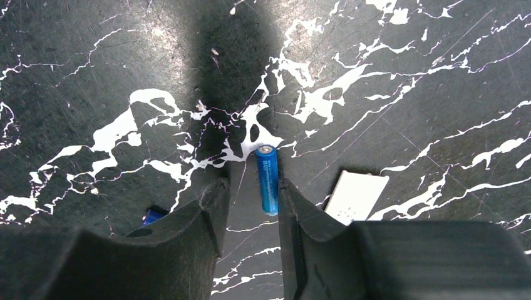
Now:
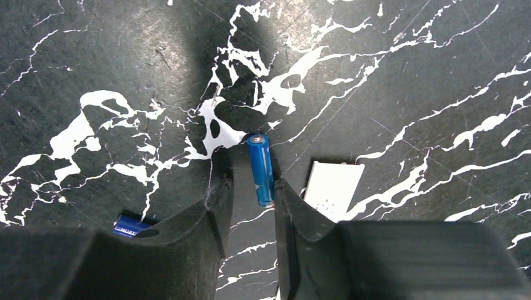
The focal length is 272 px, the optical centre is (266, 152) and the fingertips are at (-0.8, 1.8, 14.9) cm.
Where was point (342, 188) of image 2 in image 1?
[364, 197]
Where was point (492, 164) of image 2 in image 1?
[504, 183]
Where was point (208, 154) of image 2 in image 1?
[243, 157]
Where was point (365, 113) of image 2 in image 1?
[396, 128]
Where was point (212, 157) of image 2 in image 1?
[247, 160]
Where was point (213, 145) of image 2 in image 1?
[250, 148]
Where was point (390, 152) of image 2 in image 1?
[413, 166]
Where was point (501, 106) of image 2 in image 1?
[520, 131]
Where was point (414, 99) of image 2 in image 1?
[442, 118]
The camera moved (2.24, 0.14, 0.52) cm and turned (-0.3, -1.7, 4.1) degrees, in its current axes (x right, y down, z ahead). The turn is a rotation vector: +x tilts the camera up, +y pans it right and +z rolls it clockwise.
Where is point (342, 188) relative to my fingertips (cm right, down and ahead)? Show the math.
In image 1: (364, 197)
Lens distortion: small
Corrected for the turn = (364, 197) rotated by (0.3, 1.7, -4.1) degrees = (376, 189)
Shift in x = 376 - 342 = 34 px
Pixels from centre = 376 - 266 = 110 px
Depth = (focal length × move right - pixels from centre × move ahead) / shift = (272 × 2.24 - 110 × 0.52) / 34 = (609.28 - 57.2) / 34 = 552.08 / 34 = 16.2 cm
Right of the camera = (x - centre x) × depth / focal length = (342 - 266) × 16.2 / 272 = 4.5 cm
Down from the camera = (y - centre y) × depth / focal length = (188 - 152) × 16.2 / 272 = 2.1 cm
From the fingertips = (right, down, depth) - fingertips = (4.5, 2.1, 16.2) - (-0.8, 1.8, 14.9) = (5.3, 0.3, 1.3) cm
Would closing now pinch that exact spot? no
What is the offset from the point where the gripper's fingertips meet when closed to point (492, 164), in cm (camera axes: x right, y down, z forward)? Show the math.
In image 1: (504, 183)
Lens distortion: small
Corrected for the turn = (504, 183) rotated by (0.3, 1.7, -4.1) degrees = (520, 165)
Shift in x = 520 - 492 = 28 px
Pixels from centre = 520 - 266 = 254 px
Depth = (focal length × move right - pixels from centre × move ahead) / shift = (272 × 2.24 - 254 × 0.52) / 28 = (609.28 - 132.08) / 28 = 477.2 / 28 = 17.0 cm
Right of the camera ≈ 14.4 cm
Down from the camera ≈ 0.7 cm
From the fingertips = (right, down, depth) - fingertips = (14.4, 0.7, 17.0) - (-0.8, 1.8, 14.9) = (15.2, -1.1, 2.1) cm
Would closing now pinch that exact spot? no
